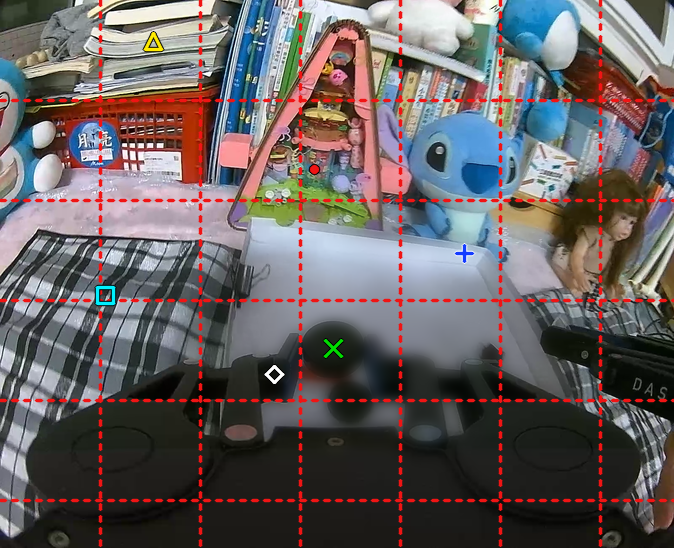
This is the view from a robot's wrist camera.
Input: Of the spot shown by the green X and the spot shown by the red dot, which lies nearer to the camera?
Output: the spot shown by the green X
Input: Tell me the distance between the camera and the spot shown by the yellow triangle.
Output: 25.6 centimeters
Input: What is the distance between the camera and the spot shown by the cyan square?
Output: 22.8 centimeters
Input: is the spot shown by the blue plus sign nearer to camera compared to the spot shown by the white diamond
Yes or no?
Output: no
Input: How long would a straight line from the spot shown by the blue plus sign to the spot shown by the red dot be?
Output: 21.1 centimeters
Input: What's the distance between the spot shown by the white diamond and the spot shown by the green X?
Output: 5.0 centimeters
